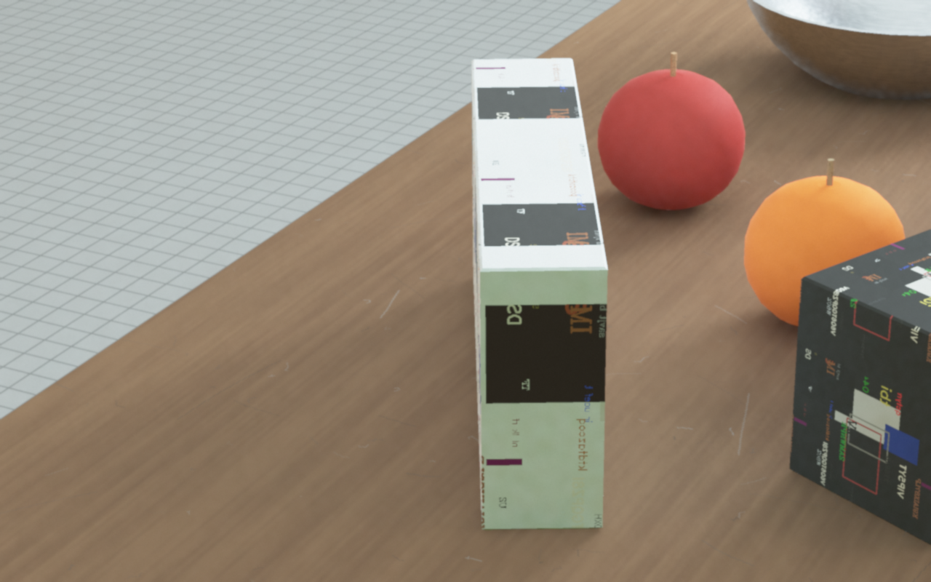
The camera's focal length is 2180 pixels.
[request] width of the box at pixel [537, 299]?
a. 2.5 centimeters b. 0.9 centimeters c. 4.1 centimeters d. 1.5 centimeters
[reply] c. 4.1 centimeters
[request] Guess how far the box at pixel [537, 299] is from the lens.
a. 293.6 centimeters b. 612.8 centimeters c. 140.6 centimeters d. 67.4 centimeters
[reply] d. 67.4 centimeters
